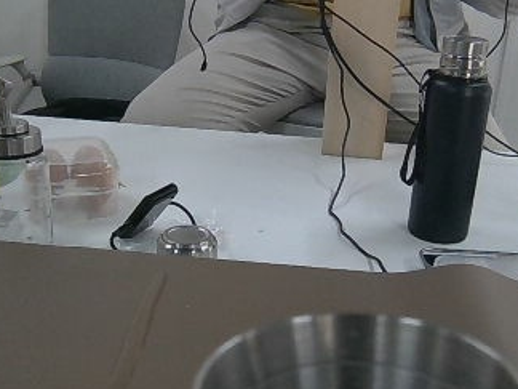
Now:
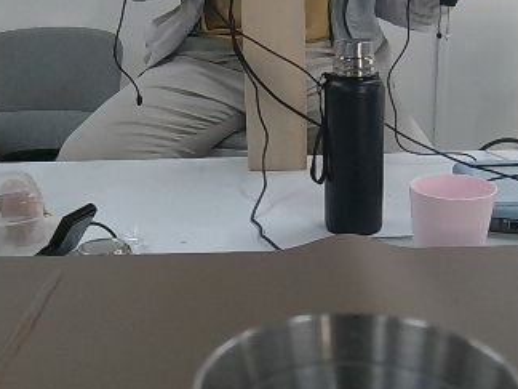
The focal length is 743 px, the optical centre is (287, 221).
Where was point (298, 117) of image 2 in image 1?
[379, 104]
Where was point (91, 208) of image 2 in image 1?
[173, 189]
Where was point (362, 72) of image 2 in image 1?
[470, 74]
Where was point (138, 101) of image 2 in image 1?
[203, 66]
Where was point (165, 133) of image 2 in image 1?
[232, 103]
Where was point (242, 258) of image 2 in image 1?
[353, 278]
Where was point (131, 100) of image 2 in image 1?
[198, 64]
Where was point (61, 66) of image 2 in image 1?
[121, 15]
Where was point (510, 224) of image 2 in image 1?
out of view
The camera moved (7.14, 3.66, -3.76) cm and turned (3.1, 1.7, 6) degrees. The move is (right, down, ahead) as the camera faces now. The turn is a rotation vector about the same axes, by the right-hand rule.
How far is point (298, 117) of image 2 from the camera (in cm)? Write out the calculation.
Same point in image 1: (379, 104)
Lens distortion: small
Without the rotation = (379, 104) rotated by (-3.1, -1.7, -6) degrees = (346, 137)
Disparity in x = 346 − 298 = 48 px
Pixels from centre = 346 − 287 = 59 px
Depth = (focal length × move right − pixels from centre × move ahead) / disparity = (743 × 7.14 − 59 × (-3.76)) / 48 = (5305.02 − (-221.84)) / 48 = 5526.86 / 48 = 115.1 cm
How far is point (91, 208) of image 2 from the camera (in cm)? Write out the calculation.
Same point in image 1: (173, 189)
Lens distortion: small
Without the rotation = (173, 189) rotated by (-3.1, -1.7, -6) degrees = (150, 242)
Disparity in x = 150 − 91 = 59 px
Pixels from centre = 150 − 287 = -137 px
Depth = (focal length × move right − pixels from centre × move ahead) / disparity = (743 × 7.14 − (-137) × (-3.76)) / 59 = (5305.02 − 515.12) / 59 = 4789.9 / 59 = 81.2 cm
